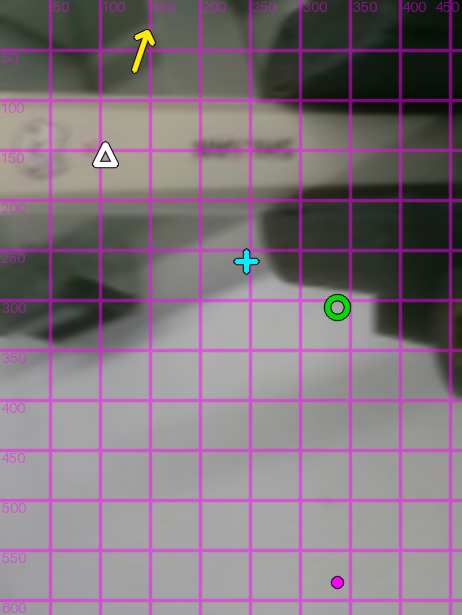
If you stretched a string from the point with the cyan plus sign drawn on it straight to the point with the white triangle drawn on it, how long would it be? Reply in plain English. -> roughly 11.8 centimetres
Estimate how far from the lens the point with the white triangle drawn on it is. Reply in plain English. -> I'd say 8.5 centimetres.
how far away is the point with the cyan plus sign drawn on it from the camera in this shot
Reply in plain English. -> I'd estimate 20.2 centimetres.
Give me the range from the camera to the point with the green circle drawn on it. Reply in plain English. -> Somewhere near 18.9 centimetres.
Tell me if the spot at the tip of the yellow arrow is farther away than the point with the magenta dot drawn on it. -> Yes
